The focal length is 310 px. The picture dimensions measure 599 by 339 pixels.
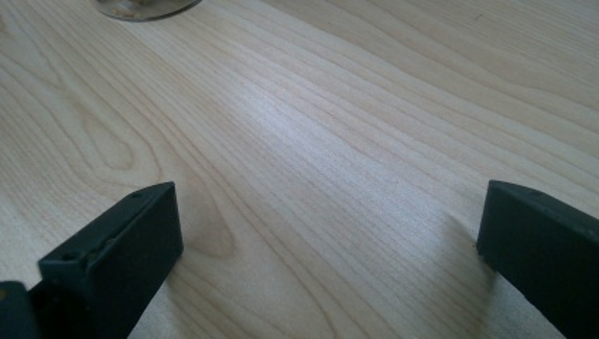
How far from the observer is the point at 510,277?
74 mm

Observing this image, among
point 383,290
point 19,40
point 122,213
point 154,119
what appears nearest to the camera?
point 122,213

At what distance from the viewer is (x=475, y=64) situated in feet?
0.428

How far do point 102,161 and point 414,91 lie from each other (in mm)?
122

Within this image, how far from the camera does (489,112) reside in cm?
11.9

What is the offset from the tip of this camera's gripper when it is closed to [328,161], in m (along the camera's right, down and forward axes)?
(0.002, -0.011, -0.003)

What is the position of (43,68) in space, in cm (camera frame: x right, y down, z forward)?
(-10.9, -4.4, 13.0)

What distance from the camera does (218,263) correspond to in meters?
0.094

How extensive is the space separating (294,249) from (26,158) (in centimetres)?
10.2

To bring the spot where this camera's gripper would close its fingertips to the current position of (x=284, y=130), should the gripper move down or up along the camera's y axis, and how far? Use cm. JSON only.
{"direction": "up", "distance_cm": 2.3}

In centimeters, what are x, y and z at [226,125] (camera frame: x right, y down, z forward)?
(-2.7, -1.7, 11.7)

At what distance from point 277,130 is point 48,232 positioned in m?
0.082

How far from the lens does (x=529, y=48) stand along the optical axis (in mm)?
135

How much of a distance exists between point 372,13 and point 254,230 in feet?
0.382

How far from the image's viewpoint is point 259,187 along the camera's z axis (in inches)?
4.13

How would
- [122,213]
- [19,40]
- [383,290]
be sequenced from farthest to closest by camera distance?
[19,40] → [383,290] → [122,213]

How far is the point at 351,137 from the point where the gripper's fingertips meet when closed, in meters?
0.023

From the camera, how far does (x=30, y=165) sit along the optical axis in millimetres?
109

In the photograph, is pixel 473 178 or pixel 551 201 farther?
pixel 473 178

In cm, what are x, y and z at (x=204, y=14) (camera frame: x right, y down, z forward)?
(-4.5, -7.4, 14.6)

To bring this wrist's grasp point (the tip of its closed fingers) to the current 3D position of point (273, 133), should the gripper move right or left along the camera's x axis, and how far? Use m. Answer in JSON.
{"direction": "left", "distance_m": 0.018}

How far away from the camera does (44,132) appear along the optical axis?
115 millimetres

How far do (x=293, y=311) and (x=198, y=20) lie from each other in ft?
0.436

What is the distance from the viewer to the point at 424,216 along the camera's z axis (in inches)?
3.94

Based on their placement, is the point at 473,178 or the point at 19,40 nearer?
the point at 473,178

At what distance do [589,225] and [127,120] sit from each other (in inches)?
5.45

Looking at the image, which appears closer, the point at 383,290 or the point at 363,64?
the point at 383,290
